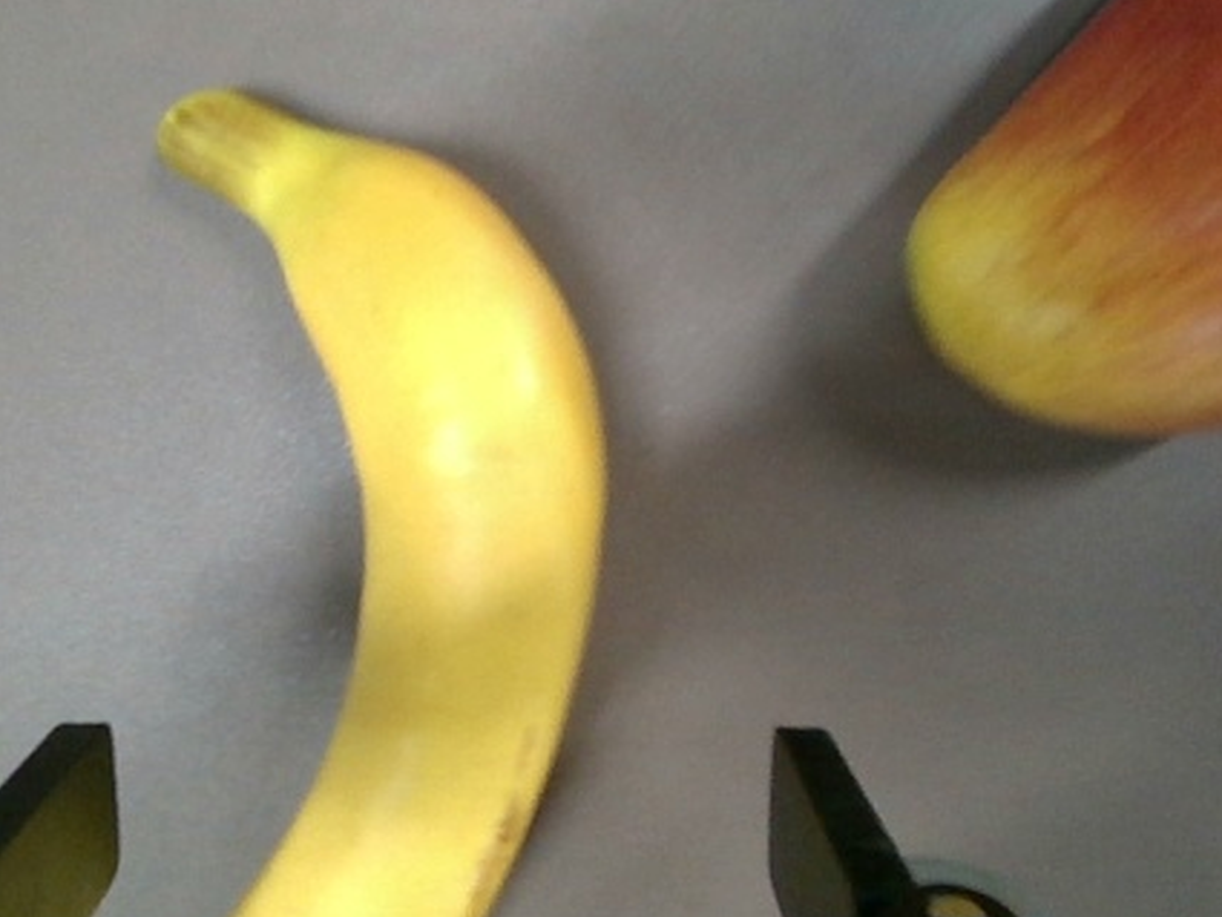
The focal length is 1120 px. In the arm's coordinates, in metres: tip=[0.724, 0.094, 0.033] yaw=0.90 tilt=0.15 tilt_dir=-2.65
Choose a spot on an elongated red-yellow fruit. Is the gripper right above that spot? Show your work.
Elongated red-yellow fruit: pixel (1177, 245)
Going straight down, the gripper lands at: (443, 784)
Offset right in the image ≈ 0.096 m
Offset up in the image ≈ 0.076 m
Image right, in the arm's axes = (cos(yaw), sin(yaw)) = (cos(0.90), sin(0.90)) = (0.622, 0.783)
Image up, in the arm's axes = (-sin(yaw), cos(yaw)) = (-0.783, 0.622)
Move = offset right * image right + offset up * image up = 0.096 * (0.622, 0.783) + 0.076 * (-0.783, 0.622) = (0.000, 0.122) m
New position = tip + move = (0.724, 0.094) + (0.000, 0.122) = (0.724, 0.216) m
Length of the move = sqrt(0.000^2 + 0.122^2) = 0.122 m
Lined up (within 0.02 m)? 0.122 >= 0.02, so no
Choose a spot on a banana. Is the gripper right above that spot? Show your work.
Banana: pixel (441, 332)
Going straight down, the gripper lands at: (443, 784)
Offset right in the image ≈ 0.001 m
Offset up in the image ≈ 0.067 m
Image right, in the arm's axes = (cos(yaw), sin(yaw)) = (cos(0.90), sin(0.90)) = (0.622, 0.783)
Image up, in the arm's axes = (-sin(yaw), cos(yaw)) = (-0.783, 0.622)
Move = offset right * image right + offset up * image up = 0.001 * (0.622, 0.783) + 0.067 * (-0.783, 0.622) = (-0.052, 0.042) m
New position = tip + move = (0.724, 0.094) + (-0.052, 0.042) = (0.672, 0.136) m
Length of the move = sqrt((-0.052)^2 + 0.042^2) = 0.067 m
Lined up (within 0.02 m)? 0.067 >= 0.02, so no
